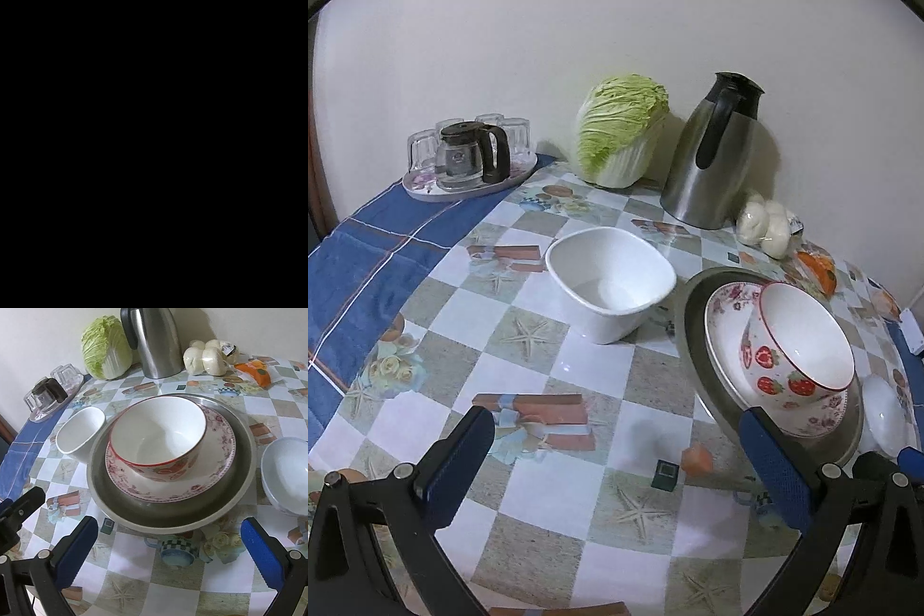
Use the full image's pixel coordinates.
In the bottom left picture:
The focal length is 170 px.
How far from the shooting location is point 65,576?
0.066m

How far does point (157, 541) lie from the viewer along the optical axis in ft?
0.712

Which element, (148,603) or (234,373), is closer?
(148,603)

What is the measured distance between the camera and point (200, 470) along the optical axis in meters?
0.217

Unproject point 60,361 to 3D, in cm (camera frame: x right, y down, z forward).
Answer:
(-41.7, -43.8, 58.4)

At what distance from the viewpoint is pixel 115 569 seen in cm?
20.7

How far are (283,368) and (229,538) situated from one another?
506 millimetres

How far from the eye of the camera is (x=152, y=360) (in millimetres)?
407

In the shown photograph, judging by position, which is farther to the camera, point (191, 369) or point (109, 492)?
point (191, 369)

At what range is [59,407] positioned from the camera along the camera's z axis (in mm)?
513

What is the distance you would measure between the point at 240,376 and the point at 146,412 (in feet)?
1.011

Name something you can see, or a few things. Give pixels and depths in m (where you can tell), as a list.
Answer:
- strawberry-patterned bowl (157,439): 0.256 m
- white round bowl (296,475): 0.190 m
- white square bowl (80,433): 0.361 m
- floral plate (209,476)
- large grey plate (173,516): 0.181 m
- steel thermos jug (154,333): 0.344 m

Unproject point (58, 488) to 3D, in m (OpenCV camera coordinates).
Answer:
(-0.200, 0.054, 0.320)

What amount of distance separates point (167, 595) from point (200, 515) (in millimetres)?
119

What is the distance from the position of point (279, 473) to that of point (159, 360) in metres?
0.392

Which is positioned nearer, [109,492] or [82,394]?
[109,492]

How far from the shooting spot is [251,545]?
8.6 centimetres

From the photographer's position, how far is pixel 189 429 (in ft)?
0.754
